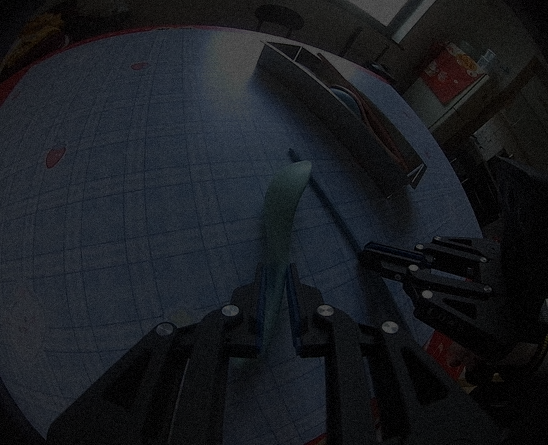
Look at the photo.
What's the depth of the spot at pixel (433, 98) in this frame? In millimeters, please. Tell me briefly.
Close to 1176 mm.
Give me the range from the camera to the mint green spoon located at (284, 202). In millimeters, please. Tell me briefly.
Close to 129 mm.
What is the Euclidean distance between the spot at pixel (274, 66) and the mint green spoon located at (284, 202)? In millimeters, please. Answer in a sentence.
I'd say 230 mm.
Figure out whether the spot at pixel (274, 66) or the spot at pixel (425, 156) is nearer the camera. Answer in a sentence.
The spot at pixel (274, 66) is nearer the lens.
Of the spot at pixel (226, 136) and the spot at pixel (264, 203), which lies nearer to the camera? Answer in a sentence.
It looks like the spot at pixel (264, 203) is nearer.
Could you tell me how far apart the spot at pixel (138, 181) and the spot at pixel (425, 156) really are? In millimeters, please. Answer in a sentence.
I get 502 mm.
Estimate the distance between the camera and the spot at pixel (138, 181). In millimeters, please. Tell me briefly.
Around 126 mm.
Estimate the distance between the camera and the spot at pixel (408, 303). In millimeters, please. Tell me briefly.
Somewhere near 172 mm.
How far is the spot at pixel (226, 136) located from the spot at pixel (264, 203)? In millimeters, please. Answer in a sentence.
I'd say 79 mm.
